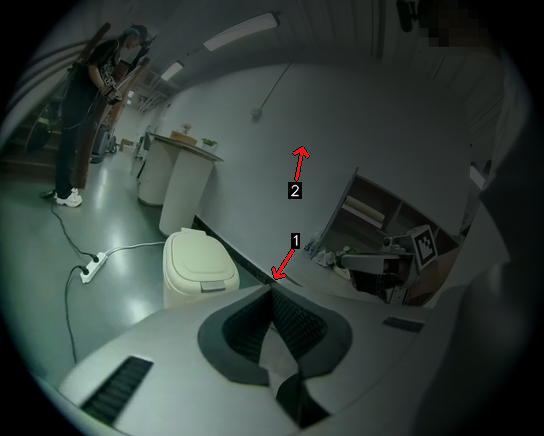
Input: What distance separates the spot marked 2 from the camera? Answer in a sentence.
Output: That's 88.3 centimeters.
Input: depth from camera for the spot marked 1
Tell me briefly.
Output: About 95.0 centimeters from the camera.
